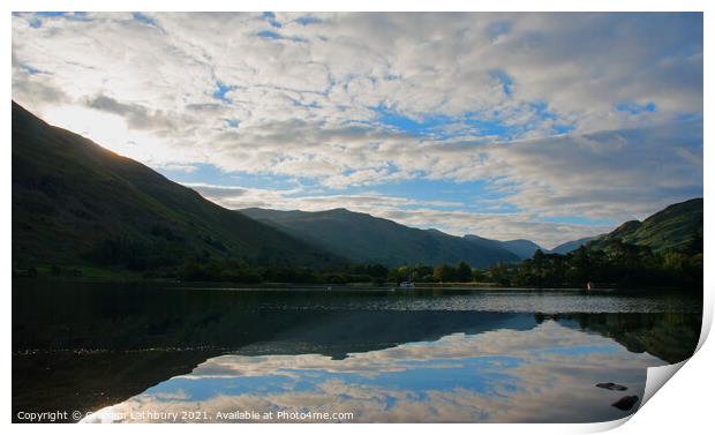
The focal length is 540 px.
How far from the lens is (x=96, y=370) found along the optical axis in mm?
28781

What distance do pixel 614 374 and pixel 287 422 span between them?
62.2 ft

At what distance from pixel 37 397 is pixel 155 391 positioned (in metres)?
4.94

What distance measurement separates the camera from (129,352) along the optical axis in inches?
1345

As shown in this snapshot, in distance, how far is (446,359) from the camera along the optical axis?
109 ft

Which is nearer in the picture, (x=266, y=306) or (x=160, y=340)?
(x=160, y=340)

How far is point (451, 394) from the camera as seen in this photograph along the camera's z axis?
25.7m

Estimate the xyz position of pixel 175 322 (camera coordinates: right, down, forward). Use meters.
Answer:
(-16.58, 9.58, 49.62)

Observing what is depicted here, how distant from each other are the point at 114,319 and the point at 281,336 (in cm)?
1889

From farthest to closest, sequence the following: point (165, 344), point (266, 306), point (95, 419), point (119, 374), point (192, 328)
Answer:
point (266, 306) > point (192, 328) > point (165, 344) > point (119, 374) > point (95, 419)

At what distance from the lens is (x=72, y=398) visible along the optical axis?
78.5 feet

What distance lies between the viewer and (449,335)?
144ft

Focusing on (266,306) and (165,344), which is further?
(266,306)

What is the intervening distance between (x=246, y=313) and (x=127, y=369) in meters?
30.0

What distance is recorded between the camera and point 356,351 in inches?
1407

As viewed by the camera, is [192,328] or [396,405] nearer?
[396,405]

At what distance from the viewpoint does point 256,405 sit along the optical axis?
79.2ft

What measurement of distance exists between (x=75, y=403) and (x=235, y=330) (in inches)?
852

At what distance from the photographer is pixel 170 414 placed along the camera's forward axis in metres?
23.0

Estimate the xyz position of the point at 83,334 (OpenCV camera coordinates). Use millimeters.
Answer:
(-20464, 8702, 40625)

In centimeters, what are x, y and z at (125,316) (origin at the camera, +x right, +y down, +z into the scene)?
(-2252, 961, 5269)

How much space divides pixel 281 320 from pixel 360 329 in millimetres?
9381

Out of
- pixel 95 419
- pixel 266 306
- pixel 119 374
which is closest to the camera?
pixel 95 419
